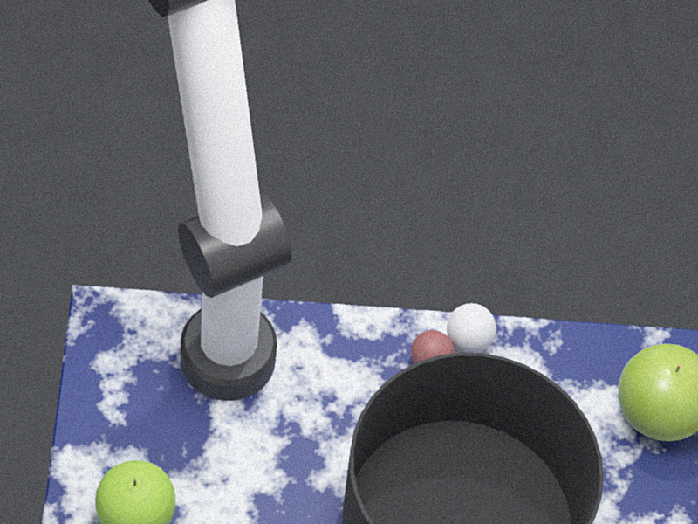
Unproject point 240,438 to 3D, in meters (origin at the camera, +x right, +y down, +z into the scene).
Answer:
(-0.091, 0.149, 1.692)

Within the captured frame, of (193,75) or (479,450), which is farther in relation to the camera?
(479,450)

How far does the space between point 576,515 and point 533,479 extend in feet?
0.18

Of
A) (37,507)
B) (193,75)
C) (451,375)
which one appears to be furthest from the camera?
(37,507)

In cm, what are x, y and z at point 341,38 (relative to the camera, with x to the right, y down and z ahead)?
(-1.0, -31.2, 281.9)

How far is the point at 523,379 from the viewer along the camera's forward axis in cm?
163.2

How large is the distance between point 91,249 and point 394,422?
1.01 meters

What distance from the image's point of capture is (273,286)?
2602 mm

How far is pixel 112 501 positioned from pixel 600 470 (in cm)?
38.6

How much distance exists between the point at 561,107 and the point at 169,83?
54.2 centimetres

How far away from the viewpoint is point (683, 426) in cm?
167.5

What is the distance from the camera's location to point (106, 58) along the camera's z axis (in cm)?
277.0

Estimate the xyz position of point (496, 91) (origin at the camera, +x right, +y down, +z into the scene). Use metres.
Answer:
(0.205, -0.237, 2.793)

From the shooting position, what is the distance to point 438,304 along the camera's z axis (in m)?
2.61

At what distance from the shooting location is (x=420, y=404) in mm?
1675

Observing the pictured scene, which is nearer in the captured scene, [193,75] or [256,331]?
[193,75]

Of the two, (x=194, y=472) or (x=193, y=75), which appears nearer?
(x=193, y=75)

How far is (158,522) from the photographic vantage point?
160.3 cm

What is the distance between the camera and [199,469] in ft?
5.50

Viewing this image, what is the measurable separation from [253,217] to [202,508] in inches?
10.77

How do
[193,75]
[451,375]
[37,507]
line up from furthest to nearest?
[37,507]
[451,375]
[193,75]

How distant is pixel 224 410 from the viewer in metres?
1.71

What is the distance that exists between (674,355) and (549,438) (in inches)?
4.98
